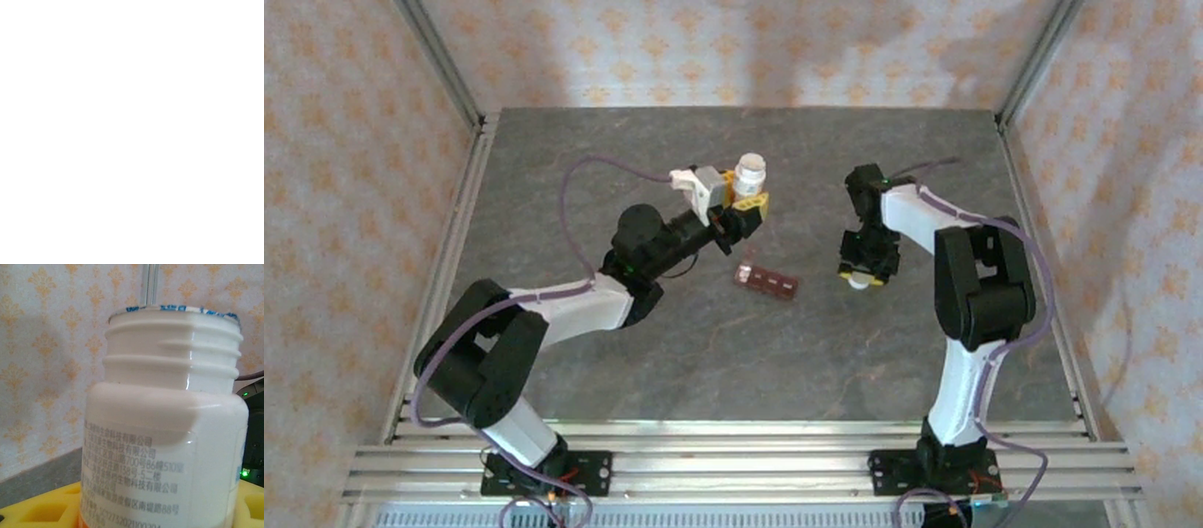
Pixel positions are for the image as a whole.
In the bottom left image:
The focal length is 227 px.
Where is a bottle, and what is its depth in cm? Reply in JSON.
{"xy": [165, 437], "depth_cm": 5.1}
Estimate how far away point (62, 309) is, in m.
0.514
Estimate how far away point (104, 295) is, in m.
0.603
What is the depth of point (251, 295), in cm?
57.5
